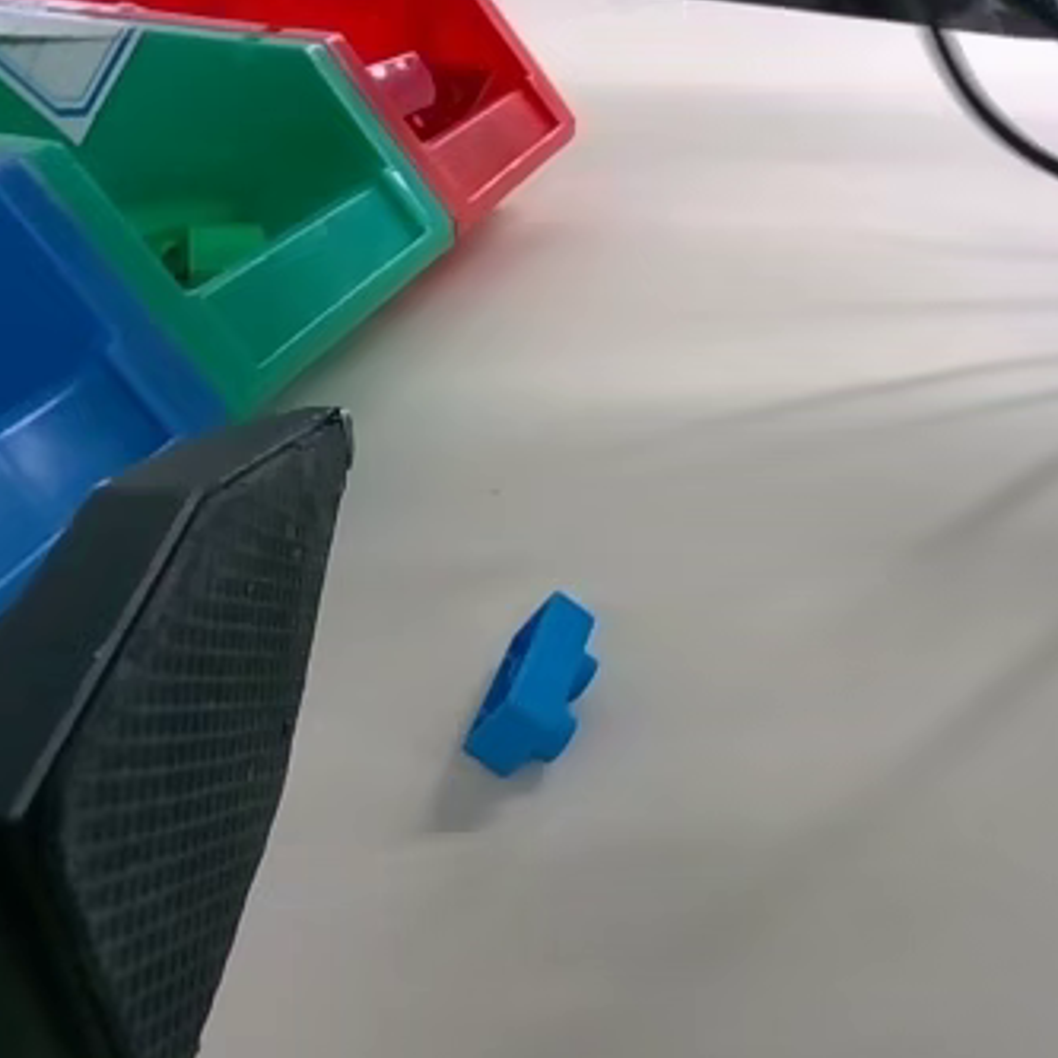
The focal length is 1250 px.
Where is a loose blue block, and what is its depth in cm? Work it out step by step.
Location: (529, 684)
Opposite edges: (499, 774), (584, 603)
Apparent span = sqrt((584 - 499)**2 + (774 - 603)**2) = 191 px
Real span ~ 3.6 cm
Distance = focal length * real span / apparent span = 1250 * 3.6 / 191 = 23.6 cm
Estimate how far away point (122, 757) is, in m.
0.063
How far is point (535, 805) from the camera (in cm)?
21.6
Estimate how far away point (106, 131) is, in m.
0.377
